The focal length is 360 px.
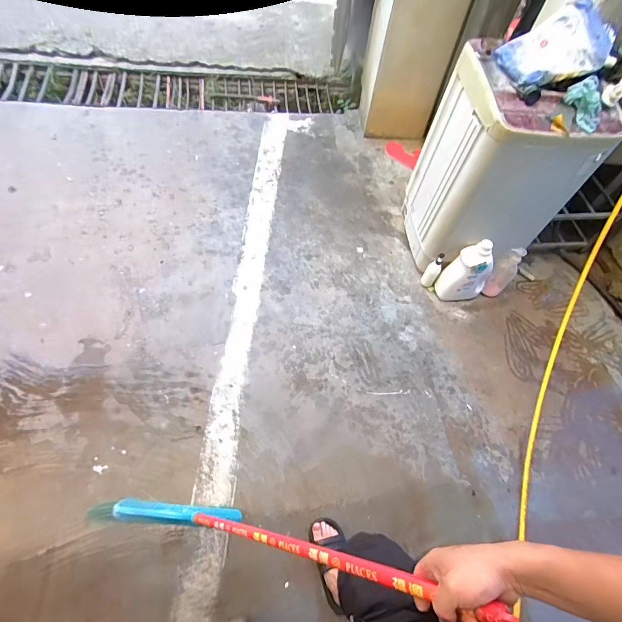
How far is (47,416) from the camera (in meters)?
1.36

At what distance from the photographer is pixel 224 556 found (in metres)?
1.18

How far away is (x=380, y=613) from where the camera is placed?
19.18 inches

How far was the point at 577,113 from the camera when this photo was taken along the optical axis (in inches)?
45.54

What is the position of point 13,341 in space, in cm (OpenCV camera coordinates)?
(-116.8, 12.1, 146.7)

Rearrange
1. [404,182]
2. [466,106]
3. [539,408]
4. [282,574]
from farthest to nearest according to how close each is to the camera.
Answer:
1. [404,182]
2. [539,408]
3. [466,106]
4. [282,574]

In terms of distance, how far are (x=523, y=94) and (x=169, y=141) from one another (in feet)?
5.77

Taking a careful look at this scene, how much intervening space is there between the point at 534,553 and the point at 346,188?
198.3 centimetres

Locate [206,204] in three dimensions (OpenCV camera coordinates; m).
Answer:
(-0.537, -0.553, 1.901)

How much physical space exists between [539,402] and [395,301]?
0.77 m

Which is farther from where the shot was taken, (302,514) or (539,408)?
(539,408)

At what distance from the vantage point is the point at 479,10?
1.66m

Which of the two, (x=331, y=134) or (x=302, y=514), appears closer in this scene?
(x=302, y=514)

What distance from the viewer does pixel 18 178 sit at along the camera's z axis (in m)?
1.82

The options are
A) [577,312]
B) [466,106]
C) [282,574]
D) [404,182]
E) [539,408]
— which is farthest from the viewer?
[404,182]

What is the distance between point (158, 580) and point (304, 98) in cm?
273.9

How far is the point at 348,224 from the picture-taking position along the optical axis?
1.96 m

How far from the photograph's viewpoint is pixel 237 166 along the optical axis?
2.06 m

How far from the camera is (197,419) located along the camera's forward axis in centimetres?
139.7

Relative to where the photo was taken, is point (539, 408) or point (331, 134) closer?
point (539, 408)

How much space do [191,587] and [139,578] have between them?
0.17 m

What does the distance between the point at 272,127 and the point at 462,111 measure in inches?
49.62

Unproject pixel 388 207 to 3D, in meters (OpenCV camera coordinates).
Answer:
(0.453, -0.596, 2.054)
